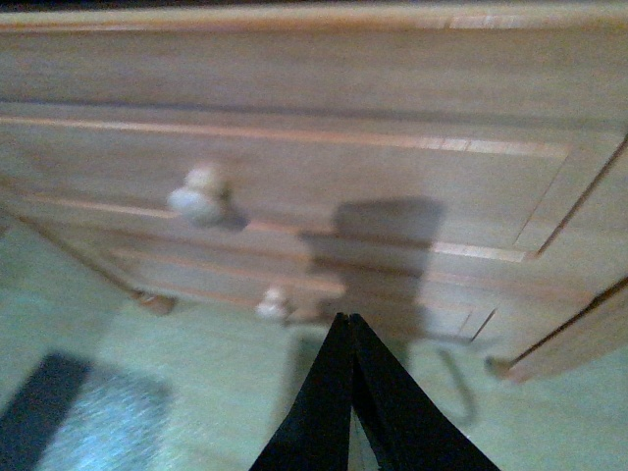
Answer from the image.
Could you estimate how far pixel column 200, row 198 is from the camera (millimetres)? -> 170 millimetres
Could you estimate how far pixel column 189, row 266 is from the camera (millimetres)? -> 286 millimetres
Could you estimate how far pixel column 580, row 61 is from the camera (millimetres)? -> 91 millimetres
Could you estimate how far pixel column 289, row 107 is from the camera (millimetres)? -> 126 millimetres
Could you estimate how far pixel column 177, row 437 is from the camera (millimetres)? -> 438 millimetres
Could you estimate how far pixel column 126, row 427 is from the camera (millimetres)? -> 451 millimetres
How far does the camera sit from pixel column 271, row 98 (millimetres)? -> 124 millimetres
